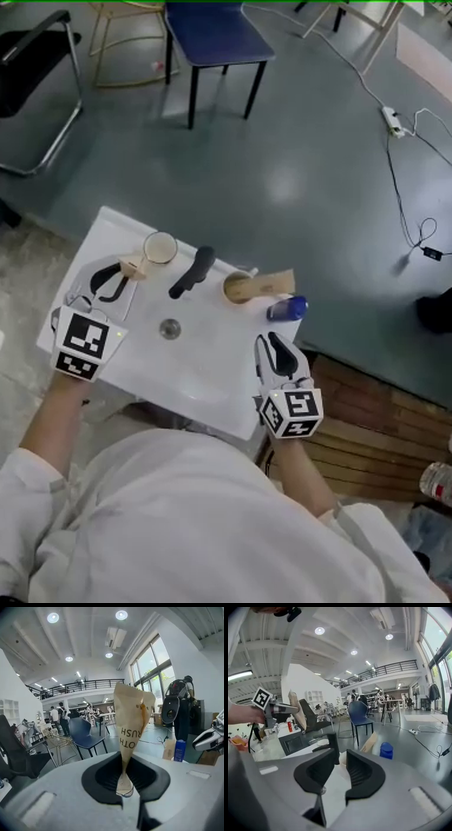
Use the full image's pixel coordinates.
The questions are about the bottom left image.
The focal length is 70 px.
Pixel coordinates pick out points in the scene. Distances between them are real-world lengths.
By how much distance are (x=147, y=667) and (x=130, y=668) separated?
1.914 metres

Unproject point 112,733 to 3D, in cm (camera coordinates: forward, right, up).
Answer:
(258.8, 2.1, -54.8)

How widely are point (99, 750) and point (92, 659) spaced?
6.979m

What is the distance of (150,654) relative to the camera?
105.00 inches

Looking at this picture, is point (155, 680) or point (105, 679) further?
point (105, 679)

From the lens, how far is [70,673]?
5522 millimetres

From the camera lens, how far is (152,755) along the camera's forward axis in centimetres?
101.5

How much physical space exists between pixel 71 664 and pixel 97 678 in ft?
8.872

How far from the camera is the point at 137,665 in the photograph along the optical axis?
397.1 centimetres

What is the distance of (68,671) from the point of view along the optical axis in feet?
17.208

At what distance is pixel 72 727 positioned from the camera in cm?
110.9

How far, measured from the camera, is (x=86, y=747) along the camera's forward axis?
92.7 cm

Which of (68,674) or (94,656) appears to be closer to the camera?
(94,656)

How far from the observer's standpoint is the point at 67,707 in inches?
203.50

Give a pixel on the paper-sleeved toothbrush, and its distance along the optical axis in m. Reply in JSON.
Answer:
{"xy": [130, 722], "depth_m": 0.068}

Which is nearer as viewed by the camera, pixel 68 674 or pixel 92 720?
pixel 92 720

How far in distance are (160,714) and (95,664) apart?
636.1cm

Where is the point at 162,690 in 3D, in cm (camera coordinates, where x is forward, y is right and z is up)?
(273.4, 239.9, 138.1)
